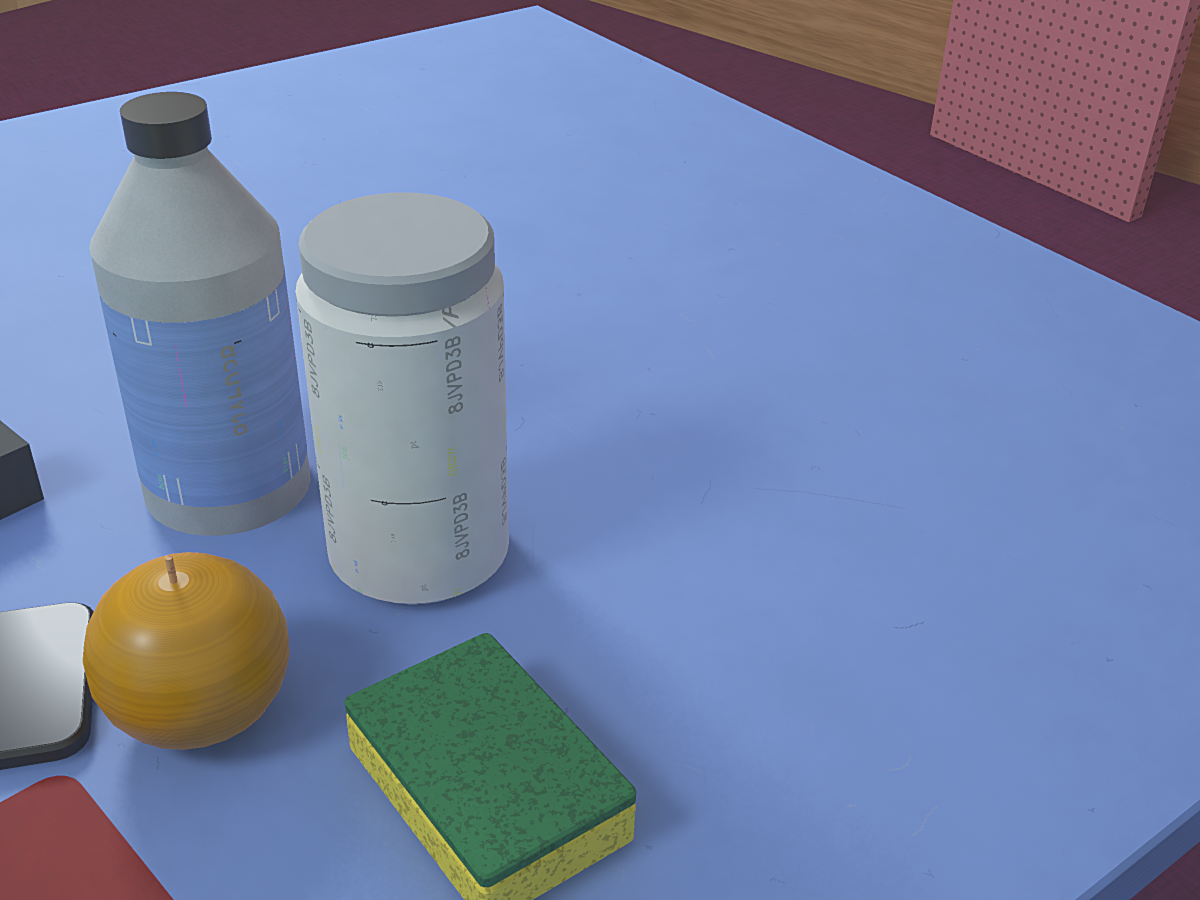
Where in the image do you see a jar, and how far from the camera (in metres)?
[407, 393], 0.465 metres

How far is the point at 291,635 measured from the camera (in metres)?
0.514

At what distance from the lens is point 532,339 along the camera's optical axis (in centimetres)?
69.0

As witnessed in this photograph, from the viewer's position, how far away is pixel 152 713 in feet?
1.424

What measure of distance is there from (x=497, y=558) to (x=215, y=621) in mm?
128

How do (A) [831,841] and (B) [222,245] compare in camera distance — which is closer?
(A) [831,841]

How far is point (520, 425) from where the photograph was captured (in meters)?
0.628

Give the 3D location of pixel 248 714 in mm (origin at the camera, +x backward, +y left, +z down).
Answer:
(-450, 116, 87)

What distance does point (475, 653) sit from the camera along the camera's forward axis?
473 mm

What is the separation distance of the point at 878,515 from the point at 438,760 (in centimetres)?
23.5

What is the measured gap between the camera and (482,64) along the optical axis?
998 millimetres

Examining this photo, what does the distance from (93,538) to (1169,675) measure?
1.387 ft

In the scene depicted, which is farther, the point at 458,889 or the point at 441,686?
the point at 441,686

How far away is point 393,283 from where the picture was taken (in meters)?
0.443

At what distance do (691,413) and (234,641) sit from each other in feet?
0.880

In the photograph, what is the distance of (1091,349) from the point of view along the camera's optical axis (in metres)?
0.695

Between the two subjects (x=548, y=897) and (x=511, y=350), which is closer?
(x=548, y=897)

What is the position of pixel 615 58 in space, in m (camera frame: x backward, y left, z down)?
(-1.015, -0.011, -0.290)
